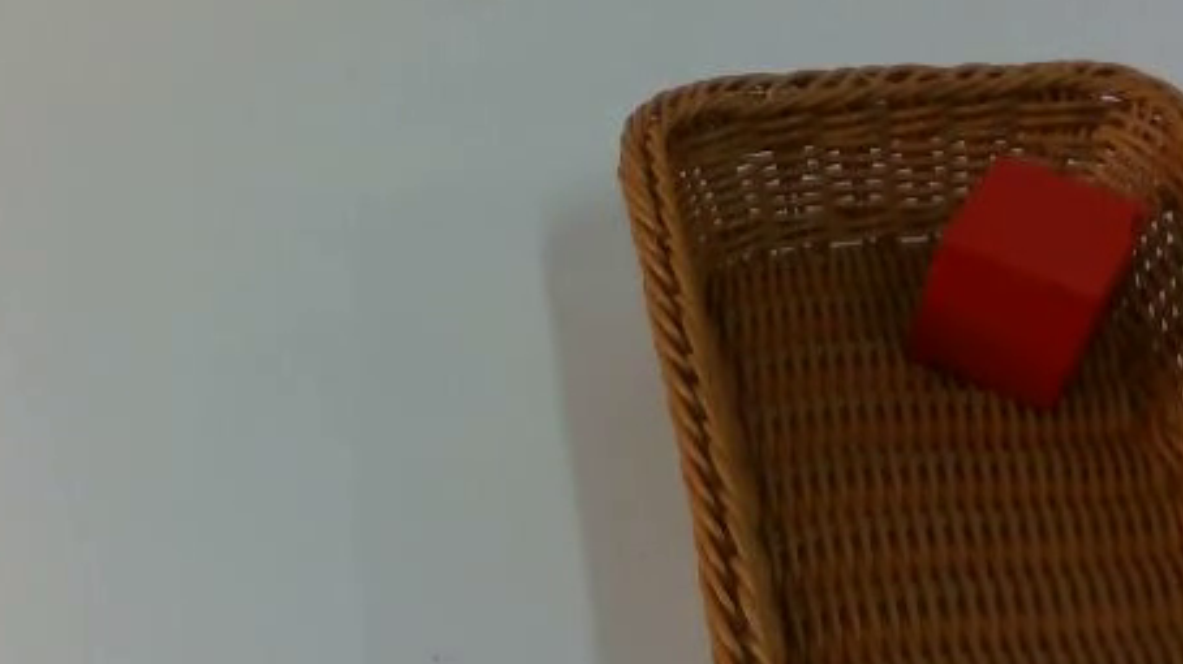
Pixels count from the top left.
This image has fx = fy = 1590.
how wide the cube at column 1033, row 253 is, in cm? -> 5.0 cm
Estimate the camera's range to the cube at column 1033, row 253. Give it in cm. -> 47.0 cm
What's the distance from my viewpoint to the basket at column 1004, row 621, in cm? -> 45.1 cm
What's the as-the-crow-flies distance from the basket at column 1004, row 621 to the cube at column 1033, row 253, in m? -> 0.108 m
